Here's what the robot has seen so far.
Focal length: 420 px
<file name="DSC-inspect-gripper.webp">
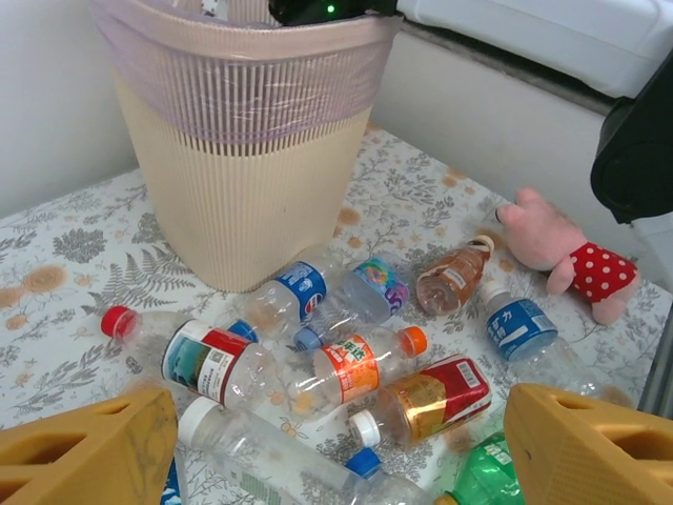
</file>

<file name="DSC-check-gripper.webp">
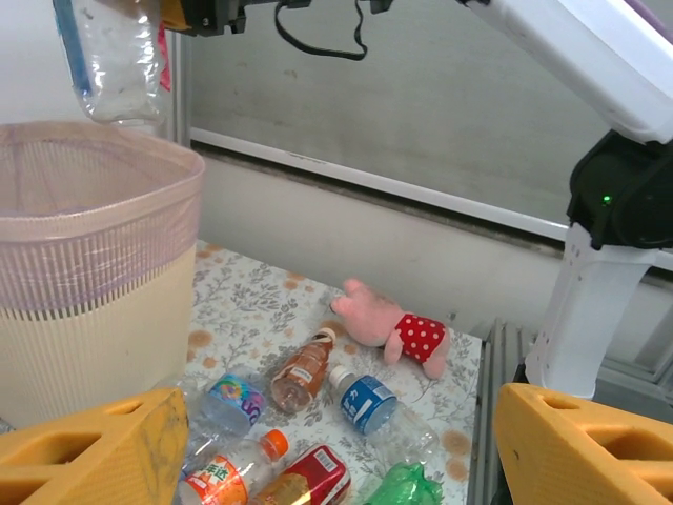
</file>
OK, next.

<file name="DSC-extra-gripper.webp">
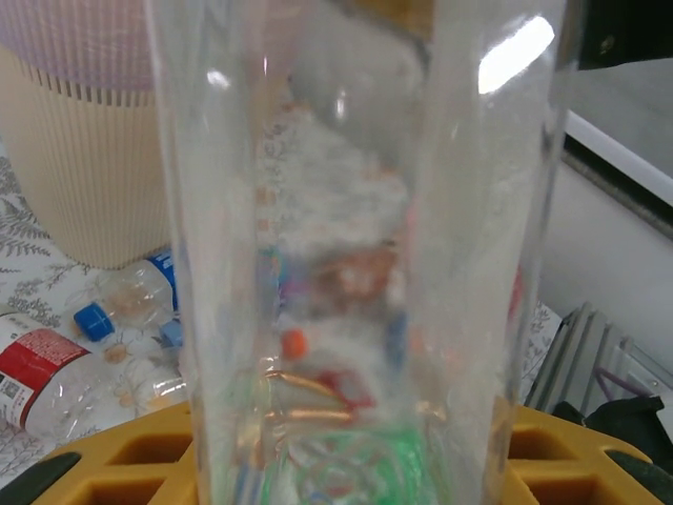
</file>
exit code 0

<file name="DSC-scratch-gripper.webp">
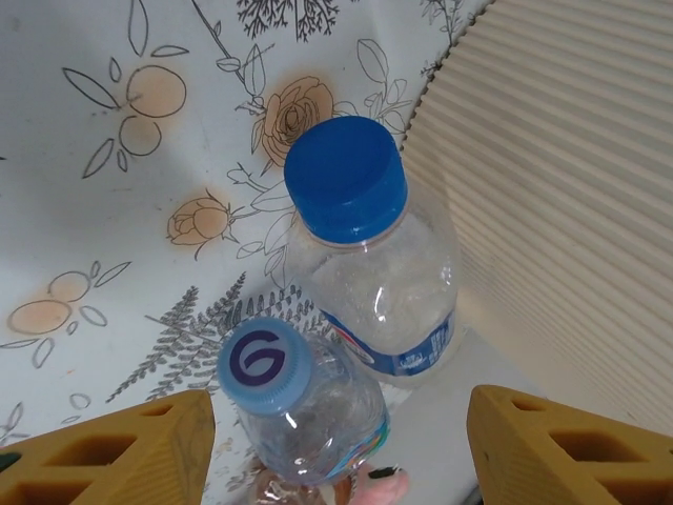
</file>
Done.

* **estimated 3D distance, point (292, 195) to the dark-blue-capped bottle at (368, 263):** 3.8 cm
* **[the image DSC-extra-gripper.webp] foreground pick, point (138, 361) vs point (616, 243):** point (138, 361)
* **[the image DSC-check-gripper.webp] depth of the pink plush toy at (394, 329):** 65.8 cm
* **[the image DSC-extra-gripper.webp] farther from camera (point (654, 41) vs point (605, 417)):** point (605, 417)
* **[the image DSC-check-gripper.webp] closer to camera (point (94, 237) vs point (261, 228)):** point (94, 237)
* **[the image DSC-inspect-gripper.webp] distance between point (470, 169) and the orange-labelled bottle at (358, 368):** 63.8 cm
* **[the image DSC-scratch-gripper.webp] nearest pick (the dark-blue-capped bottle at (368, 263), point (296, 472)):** the dark-blue-capped bottle at (368, 263)
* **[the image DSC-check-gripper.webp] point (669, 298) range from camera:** 72.2 cm
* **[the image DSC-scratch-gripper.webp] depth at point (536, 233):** 13.1 cm
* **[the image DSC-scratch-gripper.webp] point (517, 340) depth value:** 19.3 cm
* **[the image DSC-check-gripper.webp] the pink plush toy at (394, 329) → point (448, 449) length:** 18.8 cm
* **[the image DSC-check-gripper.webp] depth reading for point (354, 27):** 72.7 cm
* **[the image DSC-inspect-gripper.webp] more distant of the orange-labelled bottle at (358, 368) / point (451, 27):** the orange-labelled bottle at (358, 368)
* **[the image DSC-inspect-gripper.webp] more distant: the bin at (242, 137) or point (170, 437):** the bin at (242, 137)
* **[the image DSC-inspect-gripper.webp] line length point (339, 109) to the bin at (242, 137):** 9.4 cm
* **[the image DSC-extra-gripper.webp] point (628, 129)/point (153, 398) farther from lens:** point (628, 129)
